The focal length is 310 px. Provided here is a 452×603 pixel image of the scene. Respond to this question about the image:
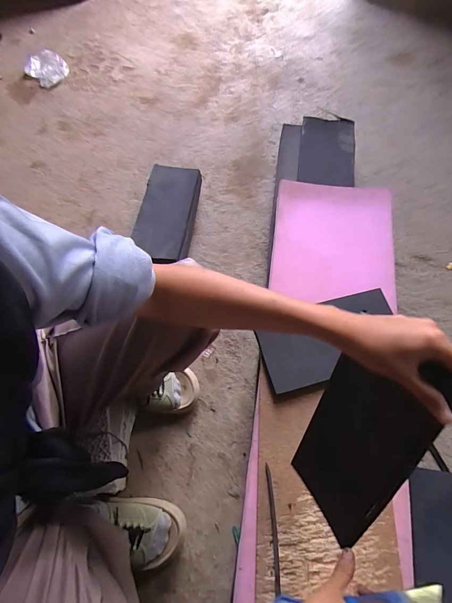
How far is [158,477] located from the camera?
61.5cm

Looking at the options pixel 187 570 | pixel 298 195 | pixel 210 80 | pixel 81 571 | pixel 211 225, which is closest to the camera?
pixel 81 571

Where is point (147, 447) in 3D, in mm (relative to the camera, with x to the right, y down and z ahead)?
(-162, 300, 633)

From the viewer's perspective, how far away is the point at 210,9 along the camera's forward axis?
4.309ft

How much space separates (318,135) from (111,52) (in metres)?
0.896

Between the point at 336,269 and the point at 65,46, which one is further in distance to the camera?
the point at 65,46

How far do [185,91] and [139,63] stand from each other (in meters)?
0.234

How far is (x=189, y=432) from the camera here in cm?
65.0

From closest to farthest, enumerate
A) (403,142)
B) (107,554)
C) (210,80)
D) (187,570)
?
(107,554) → (187,570) → (403,142) → (210,80)

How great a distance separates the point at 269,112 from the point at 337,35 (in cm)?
52.3

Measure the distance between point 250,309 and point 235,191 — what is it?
67.2 centimetres

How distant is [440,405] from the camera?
26.5 centimetres

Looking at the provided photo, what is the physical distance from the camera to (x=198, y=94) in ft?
3.596

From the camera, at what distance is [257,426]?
1.876 feet

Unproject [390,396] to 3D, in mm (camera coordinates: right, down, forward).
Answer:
(165, 96, 312)

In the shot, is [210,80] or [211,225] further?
[210,80]

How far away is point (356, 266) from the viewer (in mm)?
688

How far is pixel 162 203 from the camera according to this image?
0.788 m

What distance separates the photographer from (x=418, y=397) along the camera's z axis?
0.276 meters

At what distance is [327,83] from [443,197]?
22.95 inches

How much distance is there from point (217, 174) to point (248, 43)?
0.665 m

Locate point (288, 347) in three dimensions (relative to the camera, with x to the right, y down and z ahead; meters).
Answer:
(0.120, 0.089, 0.595)

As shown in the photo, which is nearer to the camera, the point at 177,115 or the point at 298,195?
the point at 298,195
